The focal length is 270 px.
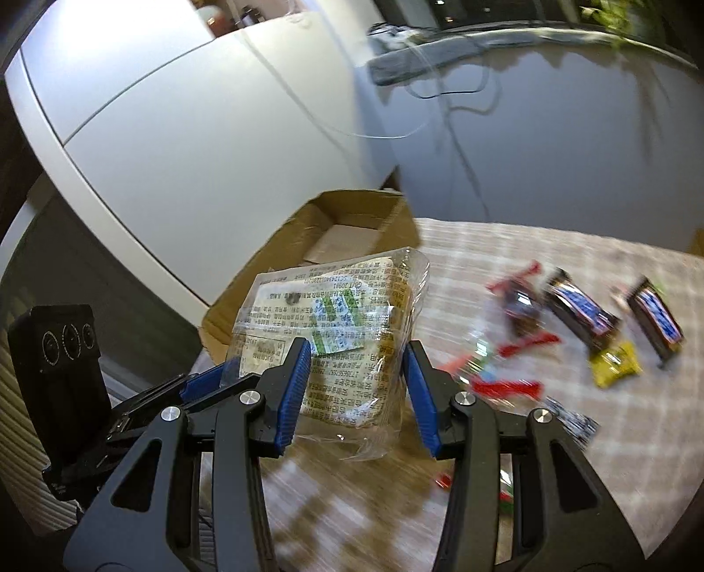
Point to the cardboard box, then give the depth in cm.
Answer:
(352, 211), 37.2 cm

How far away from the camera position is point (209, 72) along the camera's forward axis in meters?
0.306

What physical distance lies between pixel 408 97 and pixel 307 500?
2.499 feet

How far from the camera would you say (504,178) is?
59.0 centimetres

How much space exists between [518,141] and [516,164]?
0.214ft

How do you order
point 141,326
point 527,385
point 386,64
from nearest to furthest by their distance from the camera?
point 527,385 < point 141,326 < point 386,64

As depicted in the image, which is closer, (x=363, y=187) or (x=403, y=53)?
(x=403, y=53)

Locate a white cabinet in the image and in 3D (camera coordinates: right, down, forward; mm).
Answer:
[176,132], at (-267, -219, 301)

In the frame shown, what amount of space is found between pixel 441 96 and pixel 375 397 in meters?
0.653

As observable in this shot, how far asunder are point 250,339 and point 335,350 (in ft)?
0.209

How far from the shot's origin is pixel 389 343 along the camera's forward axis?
0.112 m

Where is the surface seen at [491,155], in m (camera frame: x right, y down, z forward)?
(0.343, -0.305, 0.563)

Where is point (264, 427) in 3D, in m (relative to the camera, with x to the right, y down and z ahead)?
(-0.026, 0.044, 0.068)

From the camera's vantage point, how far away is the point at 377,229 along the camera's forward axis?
1.177 ft

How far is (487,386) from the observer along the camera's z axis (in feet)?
0.534

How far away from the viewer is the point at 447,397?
77 millimetres

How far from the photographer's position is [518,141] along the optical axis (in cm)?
48.8

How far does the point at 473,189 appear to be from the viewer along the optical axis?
67.4 cm

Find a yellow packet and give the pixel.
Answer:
(616,363)

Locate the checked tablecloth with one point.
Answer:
(594, 462)
